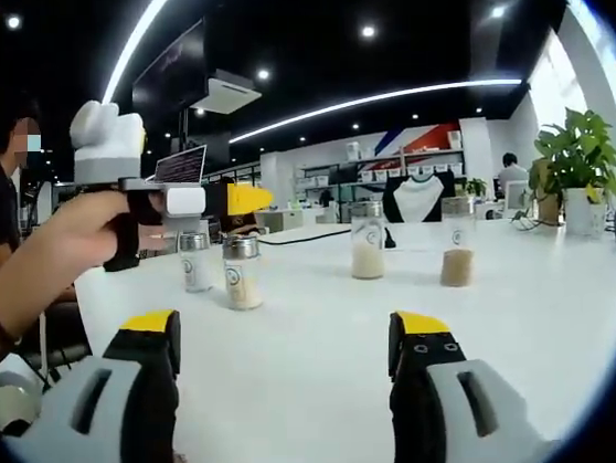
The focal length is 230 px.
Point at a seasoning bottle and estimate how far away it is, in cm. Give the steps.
Location: (241, 253)
Edges: (225, 274), (257, 272)
Size in pixels = √((257 - 225)² + (274 - 272)²) = 32 px
Actual size ≈ 3.8 cm
Depth = focal length × actual size / size in pixels = 230 × 3.8 / 32 = 27.3 cm
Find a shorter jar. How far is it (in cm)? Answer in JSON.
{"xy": [192, 242], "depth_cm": 33.0}
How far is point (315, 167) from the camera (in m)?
5.64
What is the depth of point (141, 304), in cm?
26.8
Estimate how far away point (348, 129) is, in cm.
528.7
